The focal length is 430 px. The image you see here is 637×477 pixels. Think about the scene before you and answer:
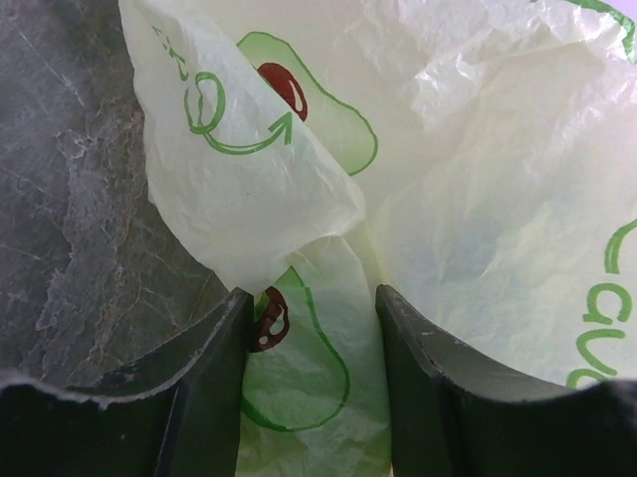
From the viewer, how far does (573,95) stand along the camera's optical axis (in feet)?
0.58

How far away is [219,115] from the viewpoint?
0.13 m

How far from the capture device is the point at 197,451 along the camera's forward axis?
76 mm

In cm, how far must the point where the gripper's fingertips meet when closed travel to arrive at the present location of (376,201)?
4.4

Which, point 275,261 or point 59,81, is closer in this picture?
point 275,261

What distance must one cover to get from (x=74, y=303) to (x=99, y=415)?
12.1 cm

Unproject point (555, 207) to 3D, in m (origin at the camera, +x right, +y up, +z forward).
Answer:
(0.097, 0.013, 0.175)

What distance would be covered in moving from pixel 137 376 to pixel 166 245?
0.12m

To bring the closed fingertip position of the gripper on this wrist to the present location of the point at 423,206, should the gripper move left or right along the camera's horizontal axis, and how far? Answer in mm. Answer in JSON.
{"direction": "right", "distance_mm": 42}

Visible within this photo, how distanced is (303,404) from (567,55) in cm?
17.2

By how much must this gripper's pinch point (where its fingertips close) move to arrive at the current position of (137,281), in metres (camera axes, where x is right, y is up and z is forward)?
(-0.072, 0.002, 0.025)

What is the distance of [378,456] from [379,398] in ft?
0.05

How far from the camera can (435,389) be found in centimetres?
7.3

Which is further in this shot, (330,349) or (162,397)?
(330,349)

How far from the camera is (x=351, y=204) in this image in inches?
5.11

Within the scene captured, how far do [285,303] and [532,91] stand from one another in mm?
136

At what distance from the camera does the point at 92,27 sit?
16.7cm

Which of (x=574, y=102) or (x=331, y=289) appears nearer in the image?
(x=331, y=289)

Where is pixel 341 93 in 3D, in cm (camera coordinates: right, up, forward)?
(0.9, 5.5, 16.3)

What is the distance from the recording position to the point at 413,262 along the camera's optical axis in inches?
6.57

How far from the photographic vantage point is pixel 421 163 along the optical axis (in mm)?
171

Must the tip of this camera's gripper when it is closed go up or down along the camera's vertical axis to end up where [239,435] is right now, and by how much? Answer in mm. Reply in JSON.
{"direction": "down", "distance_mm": 35}

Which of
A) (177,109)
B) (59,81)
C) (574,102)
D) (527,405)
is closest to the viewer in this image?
(527,405)

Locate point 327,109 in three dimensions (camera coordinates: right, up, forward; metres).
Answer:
(0.004, 0.048, 0.162)

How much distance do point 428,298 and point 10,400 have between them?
147mm

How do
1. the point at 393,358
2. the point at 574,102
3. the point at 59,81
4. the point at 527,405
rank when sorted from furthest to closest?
the point at 574,102, the point at 59,81, the point at 393,358, the point at 527,405

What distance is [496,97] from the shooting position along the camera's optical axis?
175mm
